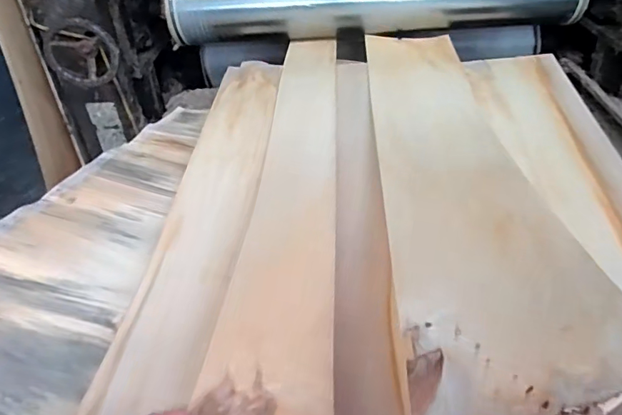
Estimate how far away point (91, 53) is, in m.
1.075
